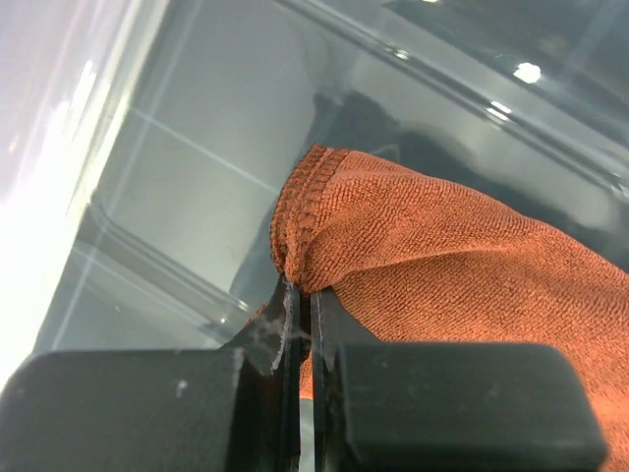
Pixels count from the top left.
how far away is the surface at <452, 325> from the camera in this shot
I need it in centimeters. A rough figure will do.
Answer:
Approx. 16 centimeters
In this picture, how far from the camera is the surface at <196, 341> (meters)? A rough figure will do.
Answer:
Approx. 0.27 meters
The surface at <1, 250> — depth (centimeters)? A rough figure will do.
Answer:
Approx. 28 centimeters
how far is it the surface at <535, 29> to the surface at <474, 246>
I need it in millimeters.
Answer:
Approx. 134 millimeters
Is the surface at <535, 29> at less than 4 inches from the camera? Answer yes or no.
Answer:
No
